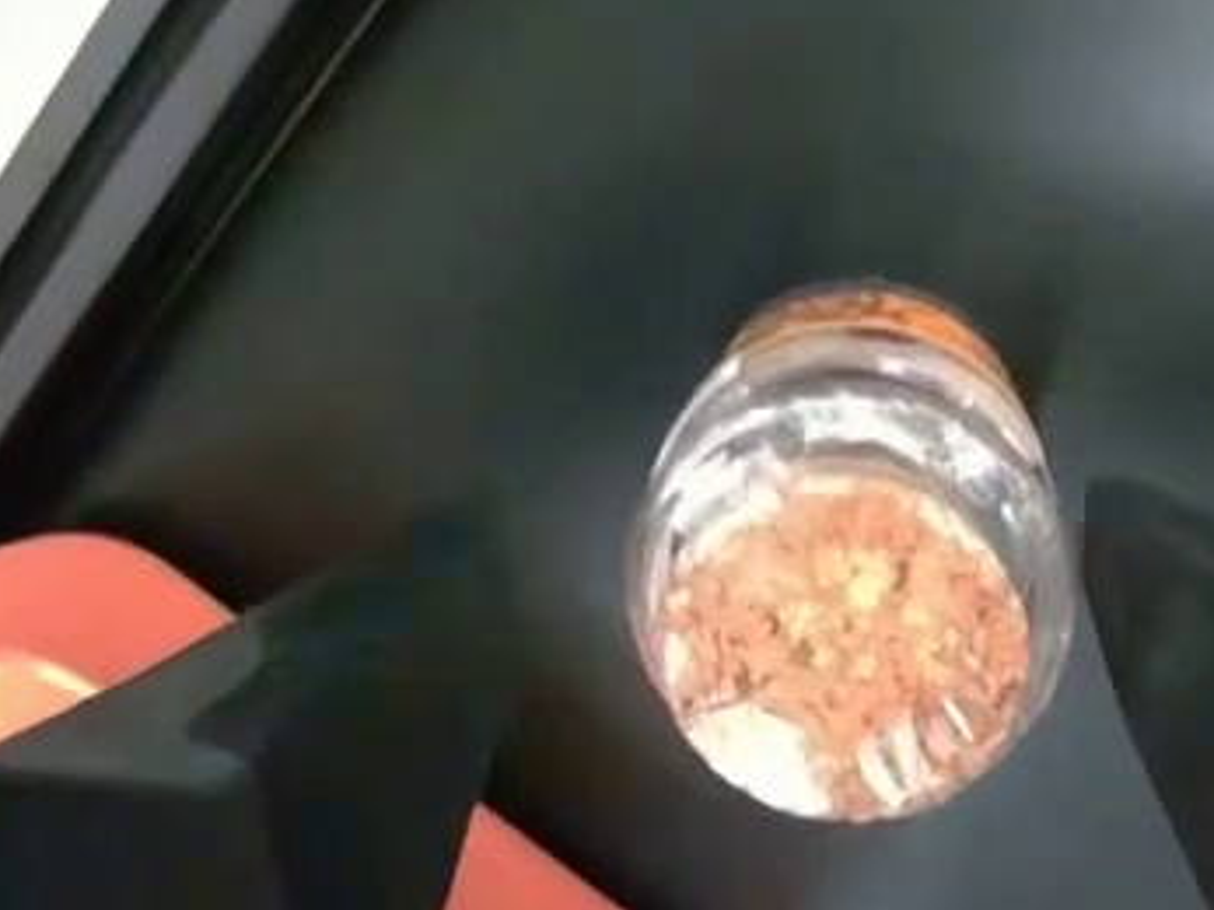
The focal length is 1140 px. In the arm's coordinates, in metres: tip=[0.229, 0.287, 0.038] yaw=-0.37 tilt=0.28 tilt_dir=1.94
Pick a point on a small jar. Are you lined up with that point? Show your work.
Small jar: pixel (851, 568)
Spot straight below the gripper: (807, 520)
Offset right in the picture ≈ 0.005 m
Offset up in the picture ≈ 0.004 m
Picture right, in the arm's axes = (cos(yaw), sin(yaw)) = (cos(-0.37), sin(-0.37)) = (0.932, -0.362)
Picture up, in the arm's axes = (-sin(yaw), cos(yaw)) = (0.362, 0.932)
Move = offset right * picture right + offset up * picture up = 0.005 * (0.932, -0.362) + 0.004 * (0.362, 0.932) = (0.006, 0.002) m
Goal = tip + move = (0.229, 0.287) + (0.006, 0.002) = (0.235, 0.289) m
Distance to move = sqrt(0.006^2 + 0.002^2) = 0.006 m
Lined up (within 0.02 m)? 0.006 < 0.02, so yes
